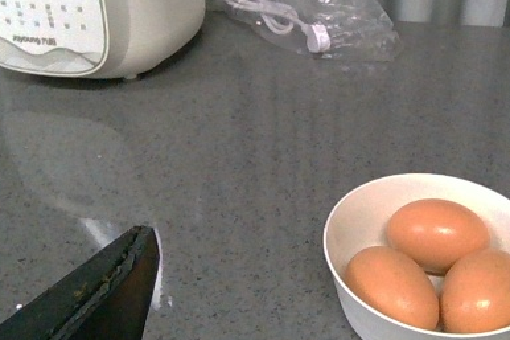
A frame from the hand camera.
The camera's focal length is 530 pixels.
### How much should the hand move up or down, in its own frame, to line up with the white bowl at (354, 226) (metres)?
0.131 meters down.

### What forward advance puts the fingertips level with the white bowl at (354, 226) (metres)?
0.158 meters.

